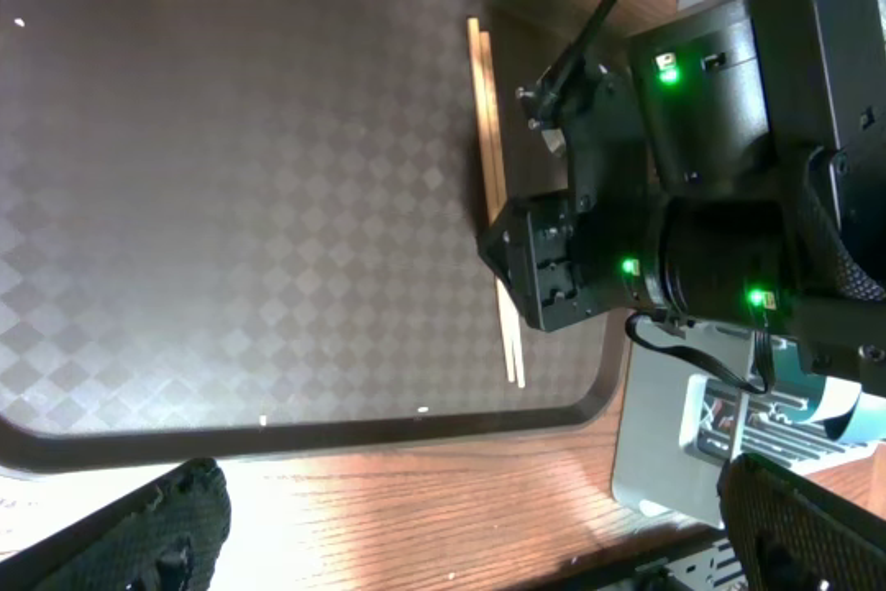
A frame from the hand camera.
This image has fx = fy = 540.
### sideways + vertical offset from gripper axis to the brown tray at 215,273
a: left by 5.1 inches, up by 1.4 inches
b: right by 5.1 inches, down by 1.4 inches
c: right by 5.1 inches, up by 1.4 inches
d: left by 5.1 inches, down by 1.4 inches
d

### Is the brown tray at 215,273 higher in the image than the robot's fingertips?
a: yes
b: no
a

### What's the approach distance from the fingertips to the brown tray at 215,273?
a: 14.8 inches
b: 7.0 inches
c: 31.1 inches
b

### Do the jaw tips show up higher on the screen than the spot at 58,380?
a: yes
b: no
b

